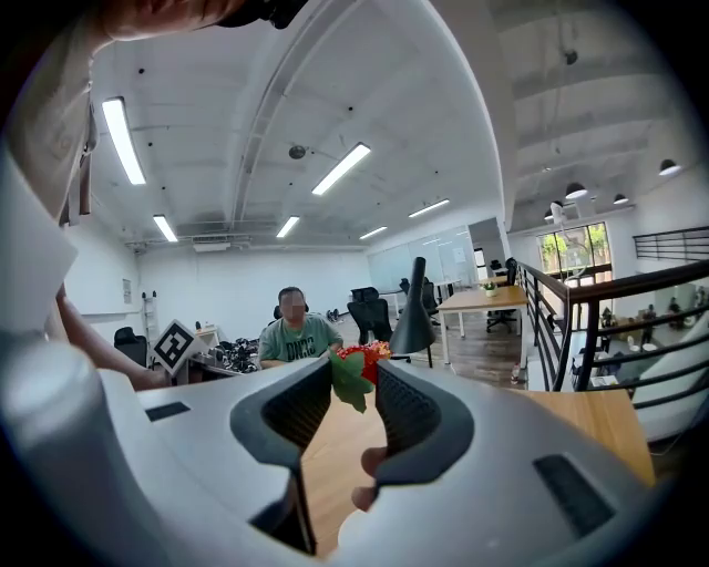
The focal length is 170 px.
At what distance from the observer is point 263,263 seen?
482.4cm

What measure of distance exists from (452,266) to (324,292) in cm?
431.9

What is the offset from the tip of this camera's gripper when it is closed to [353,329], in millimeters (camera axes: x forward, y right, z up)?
(4303, -38, -1295)

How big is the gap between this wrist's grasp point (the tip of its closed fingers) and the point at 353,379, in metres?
0.015

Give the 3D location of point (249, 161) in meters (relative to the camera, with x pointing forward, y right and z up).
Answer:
(2.084, -1.704, 1.915)

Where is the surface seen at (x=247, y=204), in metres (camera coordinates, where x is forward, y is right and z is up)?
(3.459, -2.638, 1.847)

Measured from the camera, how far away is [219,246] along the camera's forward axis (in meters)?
3.779

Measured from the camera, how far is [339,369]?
0.328 ft

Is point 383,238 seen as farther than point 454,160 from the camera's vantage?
Yes

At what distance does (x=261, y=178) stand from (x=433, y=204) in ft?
13.035

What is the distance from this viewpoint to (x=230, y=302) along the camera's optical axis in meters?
4.085

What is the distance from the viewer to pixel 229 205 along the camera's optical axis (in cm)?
289.8

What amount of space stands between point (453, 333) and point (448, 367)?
1.112m

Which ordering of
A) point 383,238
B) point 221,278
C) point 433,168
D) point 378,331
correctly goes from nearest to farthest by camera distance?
point 378,331, point 433,168, point 221,278, point 383,238

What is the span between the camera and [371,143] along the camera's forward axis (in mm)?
2518

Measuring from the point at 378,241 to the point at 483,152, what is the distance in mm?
4467

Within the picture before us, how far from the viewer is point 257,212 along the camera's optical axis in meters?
3.955

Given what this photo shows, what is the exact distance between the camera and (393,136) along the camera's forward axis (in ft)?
7.862

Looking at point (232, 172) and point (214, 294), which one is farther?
point (214, 294)

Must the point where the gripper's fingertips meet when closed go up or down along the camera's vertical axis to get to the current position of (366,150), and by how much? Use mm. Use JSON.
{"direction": "up", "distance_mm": 1636}

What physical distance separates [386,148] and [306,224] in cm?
366.8

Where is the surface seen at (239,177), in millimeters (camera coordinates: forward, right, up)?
(2189, -1924, 1699)

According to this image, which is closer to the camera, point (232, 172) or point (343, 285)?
point (232, 172)

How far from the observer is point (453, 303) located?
186.4cm

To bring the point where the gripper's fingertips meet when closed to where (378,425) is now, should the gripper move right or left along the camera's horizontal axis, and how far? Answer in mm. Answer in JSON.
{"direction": "right", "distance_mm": 81}

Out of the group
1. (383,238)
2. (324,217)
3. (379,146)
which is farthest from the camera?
(383,238)

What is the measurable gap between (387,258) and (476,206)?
3.419 m
